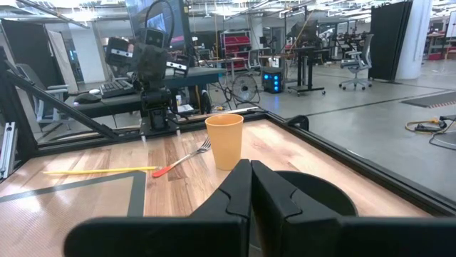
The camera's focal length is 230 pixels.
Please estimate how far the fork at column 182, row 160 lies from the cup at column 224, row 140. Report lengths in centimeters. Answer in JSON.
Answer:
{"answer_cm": 14.9}
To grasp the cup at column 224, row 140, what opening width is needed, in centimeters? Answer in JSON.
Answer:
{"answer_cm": 6.7}
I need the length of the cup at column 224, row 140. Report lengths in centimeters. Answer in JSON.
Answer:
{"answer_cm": 12.6}
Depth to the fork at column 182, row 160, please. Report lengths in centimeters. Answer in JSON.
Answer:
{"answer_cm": 56.7}
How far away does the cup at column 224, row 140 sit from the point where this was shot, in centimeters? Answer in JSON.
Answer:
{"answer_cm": 47.5}
